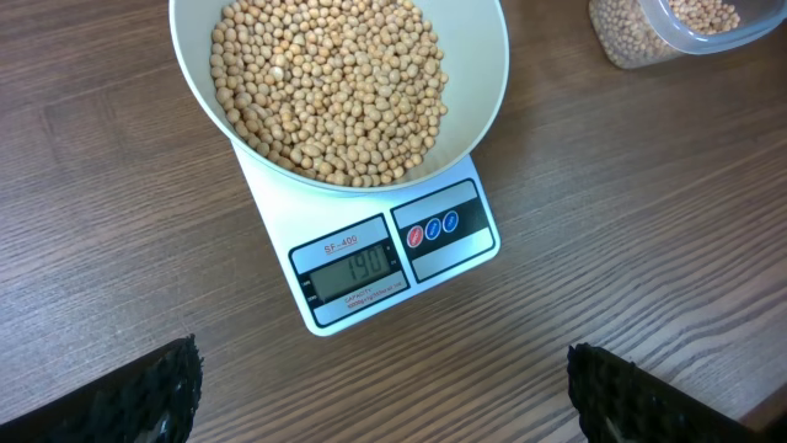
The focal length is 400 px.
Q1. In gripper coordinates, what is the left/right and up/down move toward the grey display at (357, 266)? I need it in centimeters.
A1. The gripper should go 2.5 cm to the left and 7.1 cm down.

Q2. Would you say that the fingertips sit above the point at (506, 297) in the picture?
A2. No.

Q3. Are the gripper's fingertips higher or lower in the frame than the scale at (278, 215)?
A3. The gripper's fingertips are lower in the frame.

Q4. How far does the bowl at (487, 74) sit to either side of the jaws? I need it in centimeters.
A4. About 5.3 cm to the right.

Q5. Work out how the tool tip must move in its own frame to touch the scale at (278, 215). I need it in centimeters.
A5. The fingertips will meet the scale at (278, 215) after a gripper-frame move of 7.4 cm to the left, 3.7 cm down and 15.9 cm forward.

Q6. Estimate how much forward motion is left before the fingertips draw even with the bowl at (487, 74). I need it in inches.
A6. I'd say 6.6 in.

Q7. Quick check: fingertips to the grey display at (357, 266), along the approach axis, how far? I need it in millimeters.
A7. Roughly 154 mm ahead of the tips.

